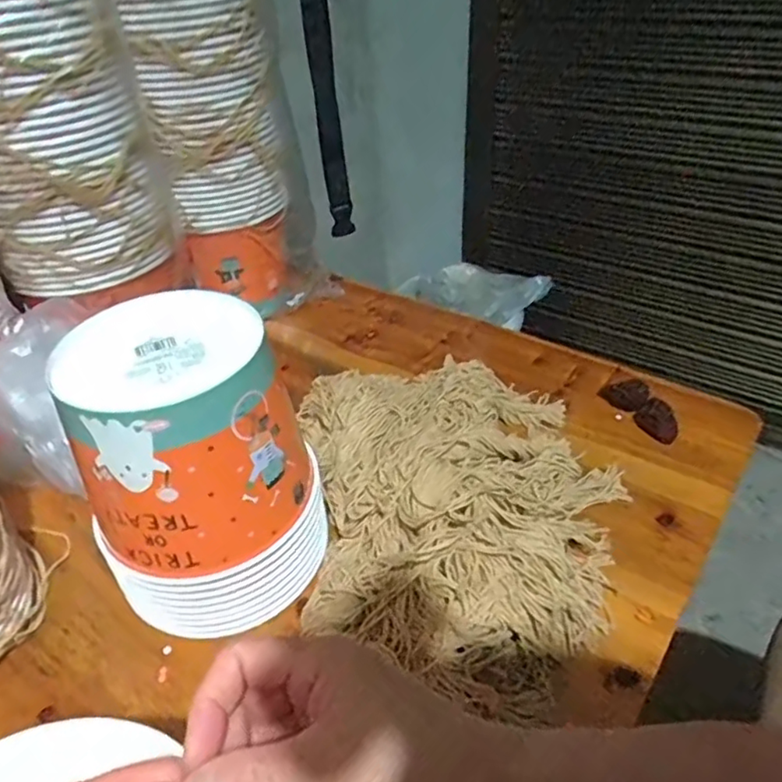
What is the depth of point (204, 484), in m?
0.360
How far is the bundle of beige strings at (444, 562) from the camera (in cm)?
48.9
